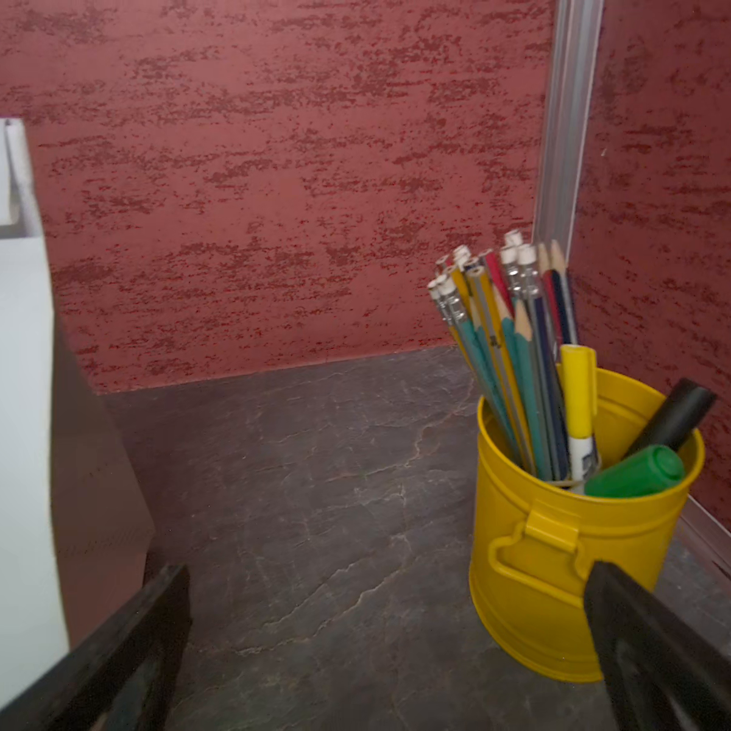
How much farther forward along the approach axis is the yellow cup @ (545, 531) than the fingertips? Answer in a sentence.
That'd be 53 millimetres.
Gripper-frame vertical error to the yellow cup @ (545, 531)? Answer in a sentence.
Go 40 millimetres down.
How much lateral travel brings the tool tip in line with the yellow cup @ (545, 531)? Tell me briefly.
Close to 63 millimetres to the right.
